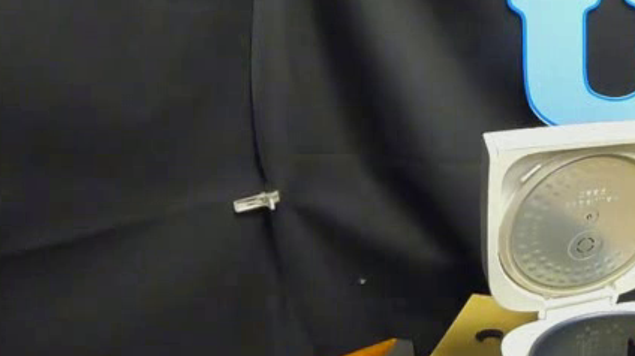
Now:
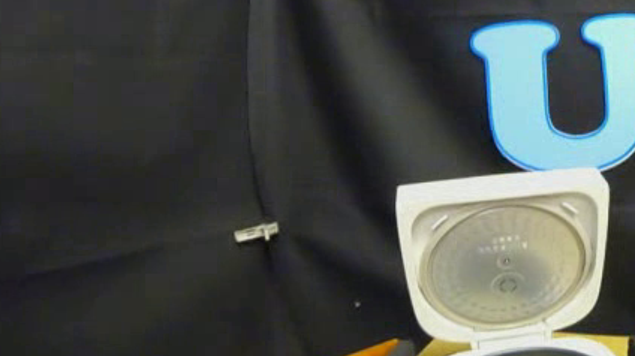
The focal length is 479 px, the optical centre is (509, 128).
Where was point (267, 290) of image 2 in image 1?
[267, 267]
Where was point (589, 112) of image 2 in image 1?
[626, 75]
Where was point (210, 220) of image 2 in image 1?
[208, 187]
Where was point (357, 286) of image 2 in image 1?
[364, 261]
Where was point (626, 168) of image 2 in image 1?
out of view
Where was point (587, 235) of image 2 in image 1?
out of view
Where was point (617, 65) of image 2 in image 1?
out of view
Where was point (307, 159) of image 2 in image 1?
[316, 120]
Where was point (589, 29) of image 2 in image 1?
out of view
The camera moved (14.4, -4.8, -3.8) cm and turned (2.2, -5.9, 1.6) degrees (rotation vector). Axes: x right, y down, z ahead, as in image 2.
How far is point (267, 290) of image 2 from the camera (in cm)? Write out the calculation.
Same point in image 1: (267, 267)
Lens distortion: too large to triangulate
Depth by eye ≈ 91.6 cm
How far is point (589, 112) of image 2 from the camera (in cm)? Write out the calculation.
Same point in image 1: (626, 75)
Lens distortion: too large to triangulate
Depth by eye ≈ 82.1 cm
